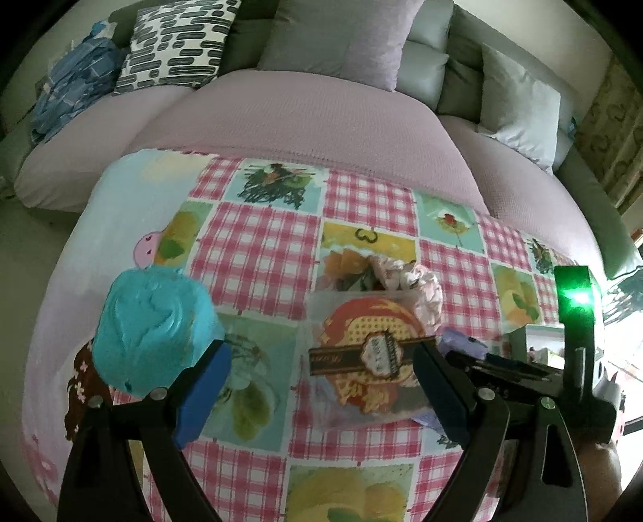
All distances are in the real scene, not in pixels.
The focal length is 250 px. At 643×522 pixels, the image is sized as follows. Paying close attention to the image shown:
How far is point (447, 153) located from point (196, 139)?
0.503 meters

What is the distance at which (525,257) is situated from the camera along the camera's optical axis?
0.318 metres

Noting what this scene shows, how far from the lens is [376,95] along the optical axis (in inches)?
20.27

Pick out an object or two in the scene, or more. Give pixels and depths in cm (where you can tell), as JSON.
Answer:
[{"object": "green light", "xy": [574, 297]}, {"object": "pink cloth", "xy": [406, 281], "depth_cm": 21.9}, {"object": "pink-covered sofa", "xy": [305, 120], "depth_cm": 39.7}]

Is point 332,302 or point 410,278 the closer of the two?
point 332,302

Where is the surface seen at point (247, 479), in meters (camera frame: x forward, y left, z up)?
(0.146, 0.060, -0.168)

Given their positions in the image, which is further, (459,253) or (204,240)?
(459,253)

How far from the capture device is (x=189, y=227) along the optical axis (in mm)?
244

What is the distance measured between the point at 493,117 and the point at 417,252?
0.703m

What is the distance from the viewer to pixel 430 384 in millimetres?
91

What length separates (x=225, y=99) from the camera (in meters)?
0.419

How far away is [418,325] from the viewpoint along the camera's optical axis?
0.171 meters

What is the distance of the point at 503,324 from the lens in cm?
25.2

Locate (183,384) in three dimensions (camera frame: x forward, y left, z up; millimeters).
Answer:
(75, 50, -40)

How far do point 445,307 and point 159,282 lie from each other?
0.888 ft

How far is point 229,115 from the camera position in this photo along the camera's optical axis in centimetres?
38.3

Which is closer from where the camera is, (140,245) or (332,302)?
(332,302)

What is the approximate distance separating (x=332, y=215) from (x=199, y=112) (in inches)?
15.33
